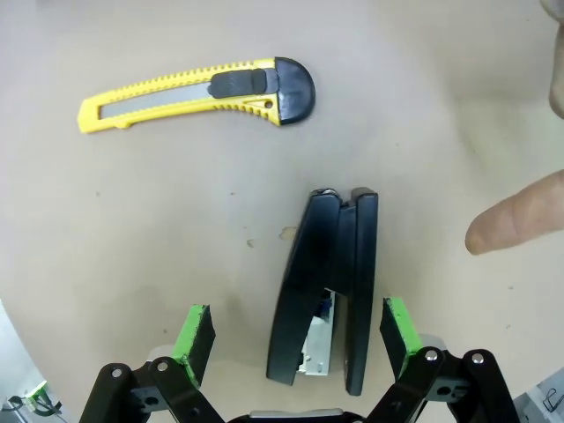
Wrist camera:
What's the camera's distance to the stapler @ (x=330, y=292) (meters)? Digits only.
0.165
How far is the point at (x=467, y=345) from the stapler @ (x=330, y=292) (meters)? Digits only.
0.124
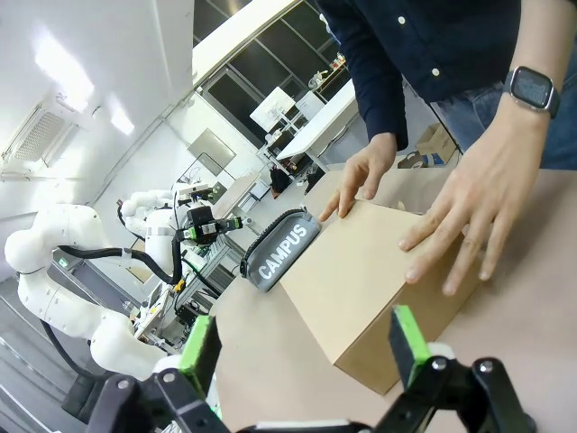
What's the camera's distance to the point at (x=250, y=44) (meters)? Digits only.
5.753
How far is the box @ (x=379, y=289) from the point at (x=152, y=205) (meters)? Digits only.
2.143
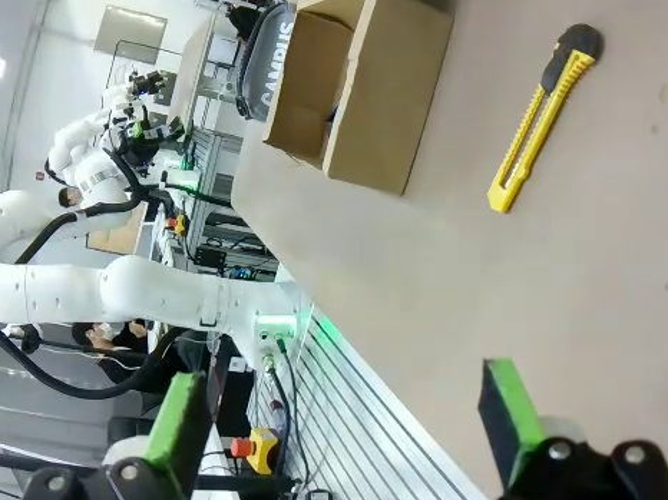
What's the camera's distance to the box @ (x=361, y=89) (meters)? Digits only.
0.443
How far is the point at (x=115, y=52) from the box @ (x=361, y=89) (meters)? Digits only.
5.960
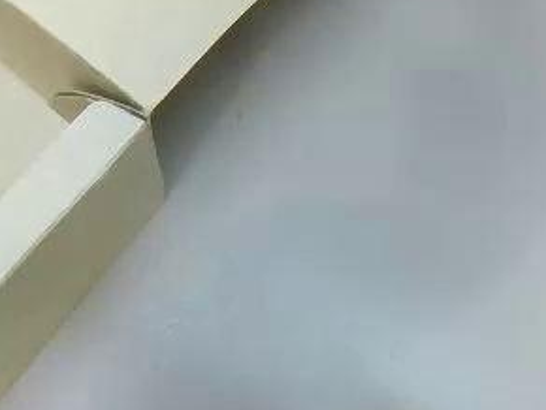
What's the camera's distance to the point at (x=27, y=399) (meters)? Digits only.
0.241
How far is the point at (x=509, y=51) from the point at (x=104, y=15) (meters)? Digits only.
0.190
